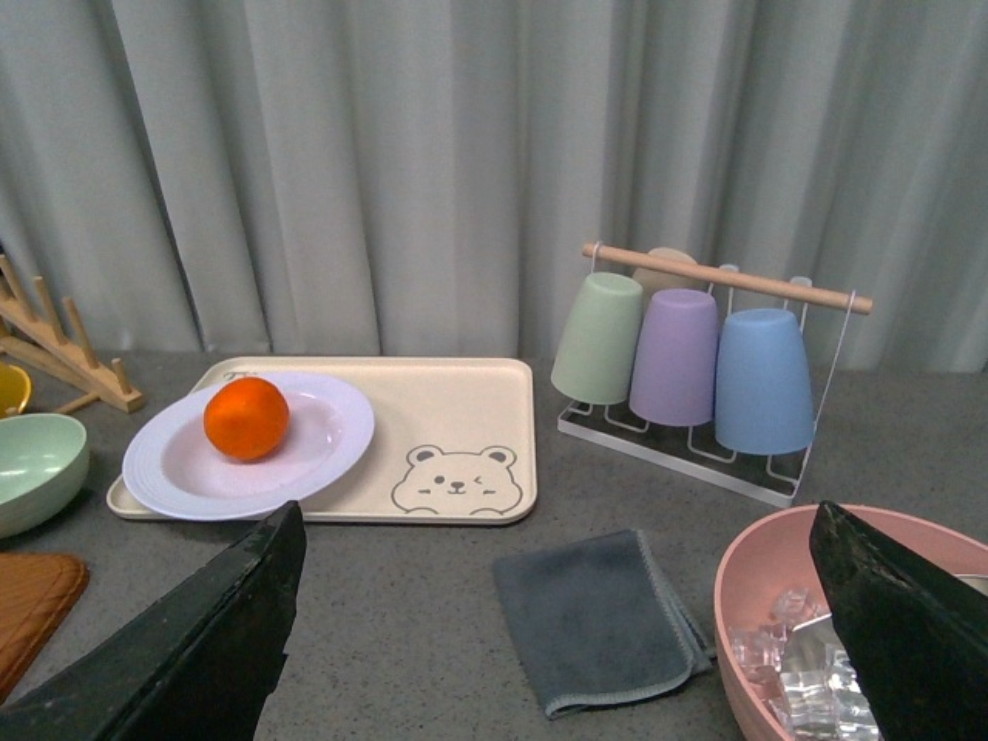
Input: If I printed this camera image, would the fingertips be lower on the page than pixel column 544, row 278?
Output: Yes.
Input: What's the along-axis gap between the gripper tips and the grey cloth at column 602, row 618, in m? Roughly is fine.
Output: 0.21 m forward.
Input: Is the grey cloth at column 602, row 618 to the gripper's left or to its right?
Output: Right, I think.
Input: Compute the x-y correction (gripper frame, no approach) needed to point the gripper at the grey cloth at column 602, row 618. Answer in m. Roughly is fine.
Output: Shift 0.07 m right and 0.29 m down.
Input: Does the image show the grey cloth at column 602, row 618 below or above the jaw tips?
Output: The grey cloth at column 602, row 618 appears below the jaw tips in the image.
